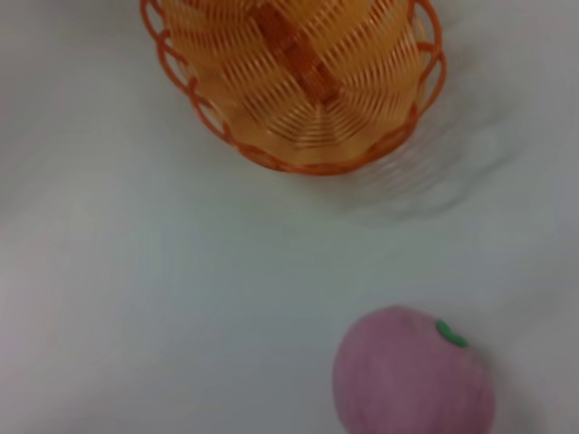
Work out how far the basket seen at (298, 73) is from the camera's viewpoint. Round it.
30 cm.
Work out how far pixel (438, 215) is from the camera's viewpoint. Round it.
27 cm.
Work out how far pixel (507, 333) is from the camera's viewpoint. Round it.
25 cm.
Work out how far pixel (210, 173) is from the camera's viewpoint. Round it.
30 cm.
Work out how far pixel (552, 420) is from the camera's viewpoint. Round it.
24 cm.
Work out how far pixel (486, 315) is from the camera's viewpoint. Round it.
25 cm.
